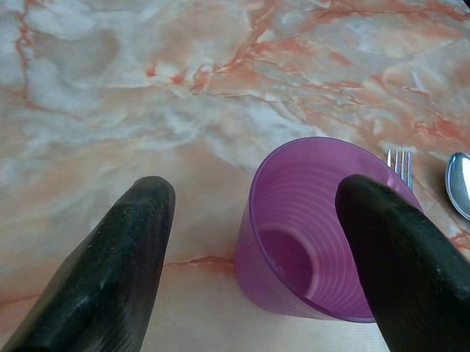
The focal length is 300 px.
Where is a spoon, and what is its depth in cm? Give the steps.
Position in the image: (457, 172)
Edges: (457, 152), (457, 210)
Apparent size = 210 − 152 = 58 px
Actual size ≈ 4.8 cm
Depth = focal length × actual size ÷ apparent size = 300 × 4.8 ÷ 58 = 24.8 cm
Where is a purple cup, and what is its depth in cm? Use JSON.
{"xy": [296, 270], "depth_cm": 18.5}
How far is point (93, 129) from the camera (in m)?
0.210
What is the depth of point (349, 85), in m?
0.291
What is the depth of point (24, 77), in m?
0.223
